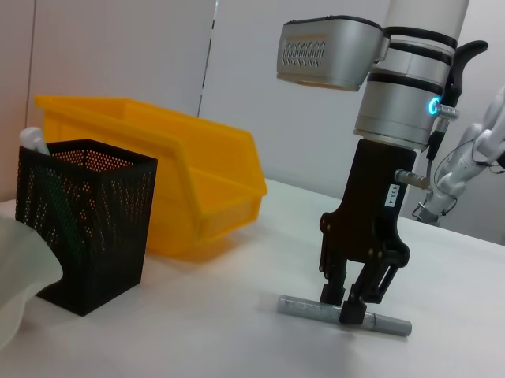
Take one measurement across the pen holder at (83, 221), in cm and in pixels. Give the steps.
Physical size ≈ 13.9 cm
Edges: (66, 310), (90, 140)
Size in the image = √((90 − 66)² + (310 − 140)²) = 172 px
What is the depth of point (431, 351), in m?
0.399
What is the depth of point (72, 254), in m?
0.340
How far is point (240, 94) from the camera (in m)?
0.864
